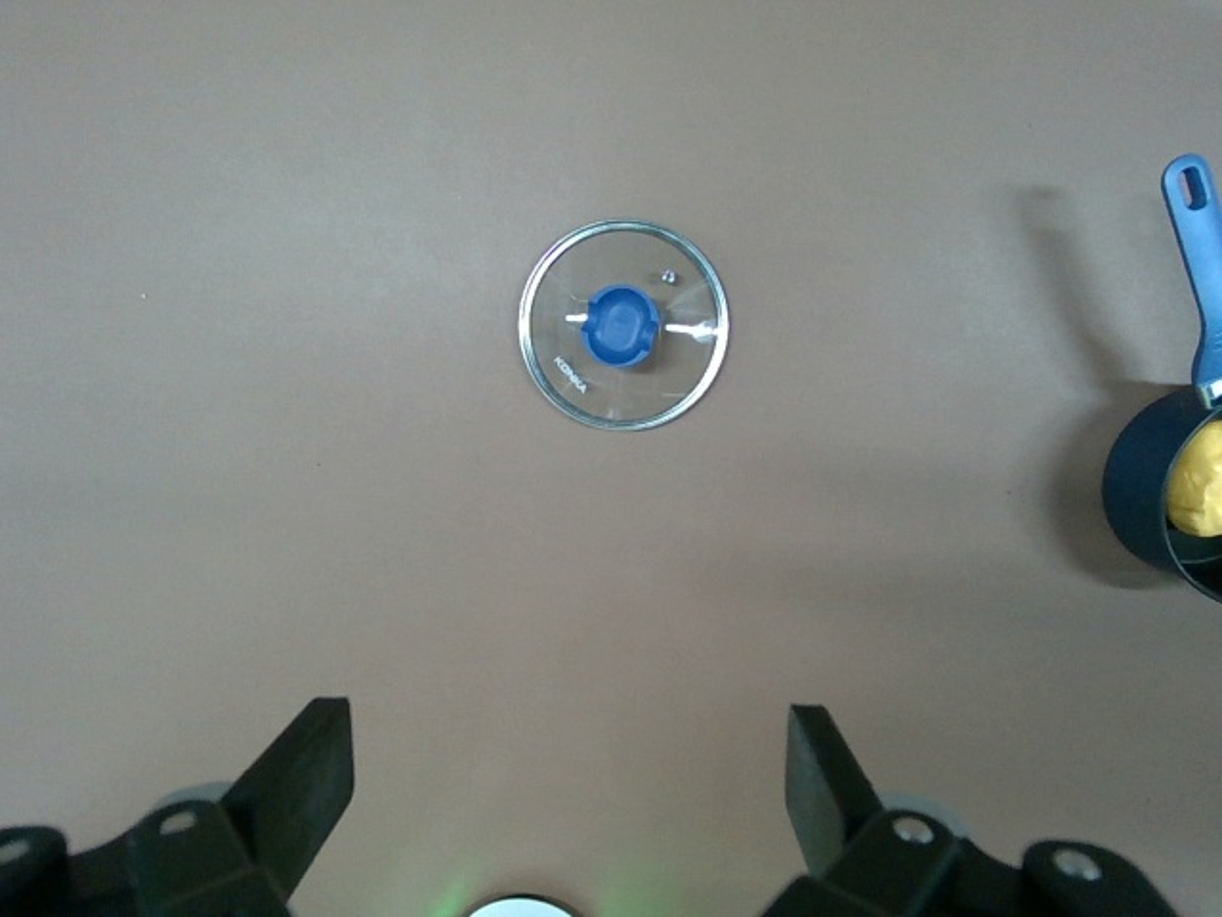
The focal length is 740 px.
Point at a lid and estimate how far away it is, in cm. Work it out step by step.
Location: (625, 331)
Endpoints: (520, 324), (728, 324)
Size in pixels = 728 - 520 = 208 px
True size ≈ 17.1 cm
Depth = focal length · true size / size in pixels = 740 · 17.1 / 208 = 60.8 cm
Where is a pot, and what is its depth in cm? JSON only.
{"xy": [1146, 480], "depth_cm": 55.8}
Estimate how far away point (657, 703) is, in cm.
66.6
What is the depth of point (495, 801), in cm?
68.8
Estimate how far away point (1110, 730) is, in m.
0.654
